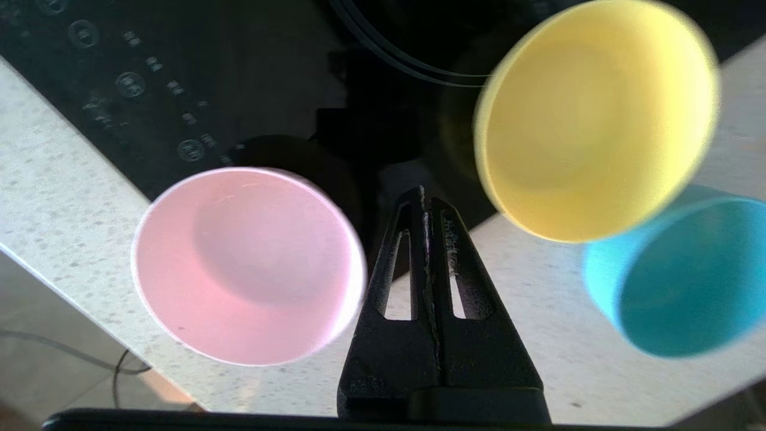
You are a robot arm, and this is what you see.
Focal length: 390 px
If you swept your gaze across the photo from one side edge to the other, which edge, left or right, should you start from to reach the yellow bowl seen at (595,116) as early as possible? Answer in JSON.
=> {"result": "right"}
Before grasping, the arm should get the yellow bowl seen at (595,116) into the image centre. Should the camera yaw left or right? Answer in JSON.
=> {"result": "right"}
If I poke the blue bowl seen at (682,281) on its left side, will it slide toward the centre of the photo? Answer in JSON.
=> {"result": "no"}
